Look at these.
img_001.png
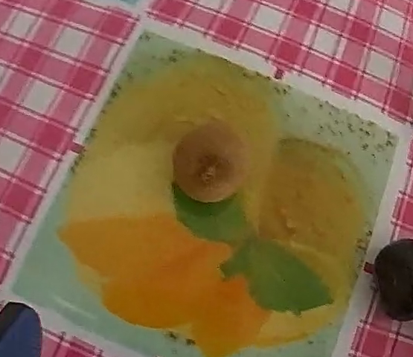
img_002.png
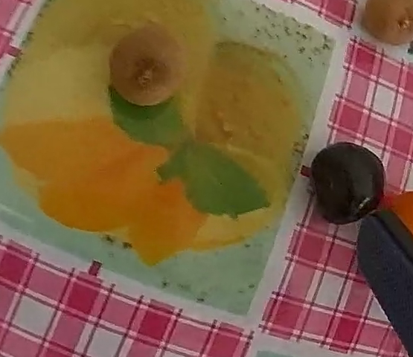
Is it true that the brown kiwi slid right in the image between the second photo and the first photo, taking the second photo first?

yes

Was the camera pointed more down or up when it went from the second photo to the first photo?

up

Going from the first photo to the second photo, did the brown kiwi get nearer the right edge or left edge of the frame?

left edge

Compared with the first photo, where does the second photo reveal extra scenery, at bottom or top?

bottom

